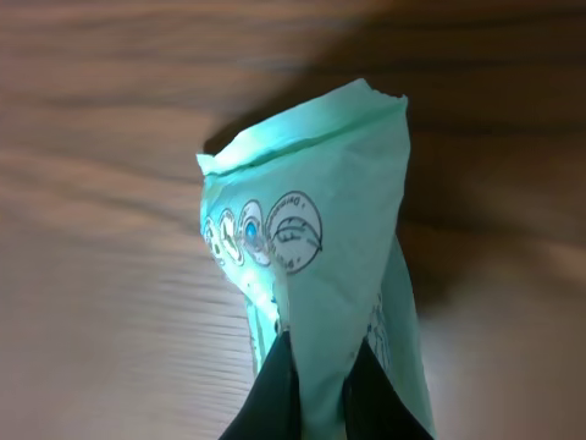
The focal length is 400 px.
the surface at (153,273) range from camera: 156 millimeters
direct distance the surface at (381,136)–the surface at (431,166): 36 millimeters
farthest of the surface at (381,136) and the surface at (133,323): the surface at (133,323)
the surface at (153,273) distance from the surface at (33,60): 84 millimeters
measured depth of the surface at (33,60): 137 millimeters
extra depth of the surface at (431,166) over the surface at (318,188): 36 millimeters
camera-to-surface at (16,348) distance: 189 millimeters
